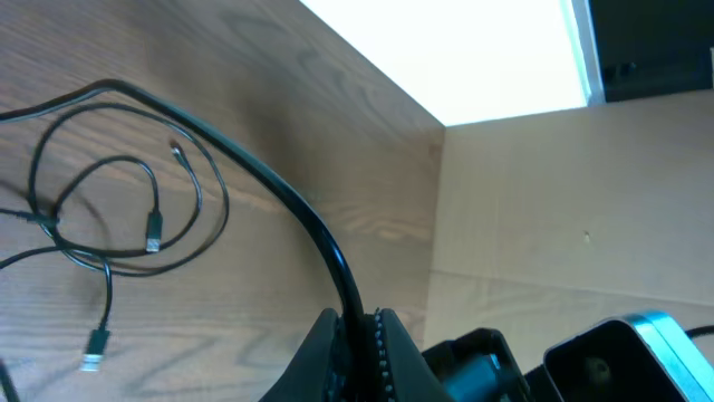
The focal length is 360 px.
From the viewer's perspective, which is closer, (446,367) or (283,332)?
(446,367)

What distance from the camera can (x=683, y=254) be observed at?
669 millimetres

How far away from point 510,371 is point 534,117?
0.861 metres

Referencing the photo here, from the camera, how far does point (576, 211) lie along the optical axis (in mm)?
791

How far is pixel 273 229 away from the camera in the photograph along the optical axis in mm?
556

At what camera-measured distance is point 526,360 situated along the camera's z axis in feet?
2.623

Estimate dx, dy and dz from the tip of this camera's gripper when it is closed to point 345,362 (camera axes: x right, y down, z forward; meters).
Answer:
(-0.002, 0.001, -0.018)

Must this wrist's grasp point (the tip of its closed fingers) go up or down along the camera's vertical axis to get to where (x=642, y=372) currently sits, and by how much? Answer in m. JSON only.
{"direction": "down", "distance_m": 0.021}

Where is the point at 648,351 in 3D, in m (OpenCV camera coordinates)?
(0.092, 0.048, 0.114)

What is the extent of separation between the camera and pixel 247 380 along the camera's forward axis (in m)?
0.520

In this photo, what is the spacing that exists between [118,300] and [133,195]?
114mm

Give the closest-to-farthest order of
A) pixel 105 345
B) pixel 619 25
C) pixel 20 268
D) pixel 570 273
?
pixel 20 268, pixel 105 345, pixel 619 25, pixel 570 273

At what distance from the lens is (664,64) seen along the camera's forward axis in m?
0.696

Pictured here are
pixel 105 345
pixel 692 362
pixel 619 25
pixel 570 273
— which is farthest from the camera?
pixel 570 273

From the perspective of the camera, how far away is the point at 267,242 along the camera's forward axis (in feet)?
1.793

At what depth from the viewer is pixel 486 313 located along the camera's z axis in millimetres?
869

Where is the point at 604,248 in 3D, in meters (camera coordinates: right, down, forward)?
(0.507, 0.098, 0.747)

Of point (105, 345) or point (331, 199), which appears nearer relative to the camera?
point (105, 345)

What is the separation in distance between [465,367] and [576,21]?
0.627 metres

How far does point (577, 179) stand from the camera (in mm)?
801

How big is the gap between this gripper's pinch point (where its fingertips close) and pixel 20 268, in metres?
0.384

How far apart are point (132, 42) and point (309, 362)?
459 mm

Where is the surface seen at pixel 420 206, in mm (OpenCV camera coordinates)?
(153, 12, 927)

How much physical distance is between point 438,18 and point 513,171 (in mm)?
449

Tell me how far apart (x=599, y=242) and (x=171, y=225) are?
79.9 centimetres

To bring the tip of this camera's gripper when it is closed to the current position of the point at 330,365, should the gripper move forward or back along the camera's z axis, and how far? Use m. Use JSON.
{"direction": "back", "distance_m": 0.026}

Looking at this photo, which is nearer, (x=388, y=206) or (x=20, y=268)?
(x=20, y=268)
